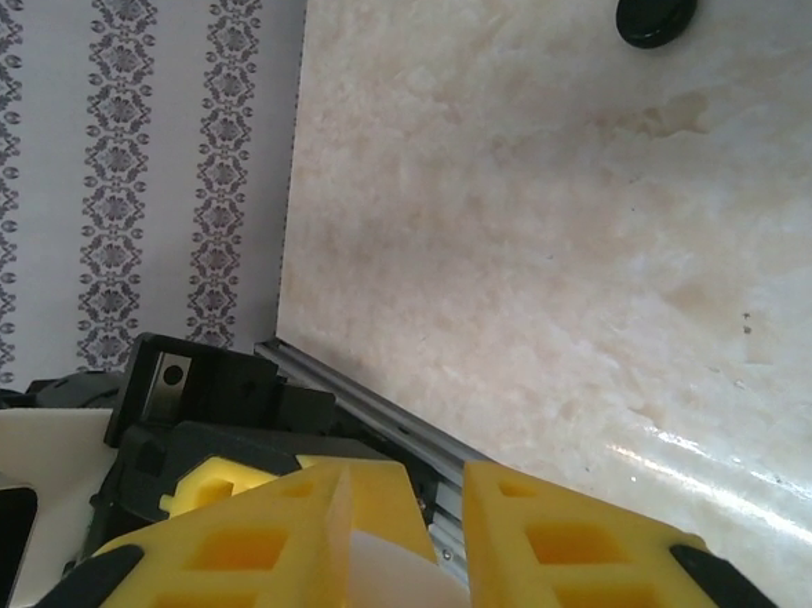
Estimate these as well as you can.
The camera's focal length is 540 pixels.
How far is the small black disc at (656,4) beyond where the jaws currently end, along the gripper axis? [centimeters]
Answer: The small black disc at (656,4): 30.3cm.
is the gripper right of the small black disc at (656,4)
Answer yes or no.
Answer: No
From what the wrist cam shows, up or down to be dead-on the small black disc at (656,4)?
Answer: It's up.
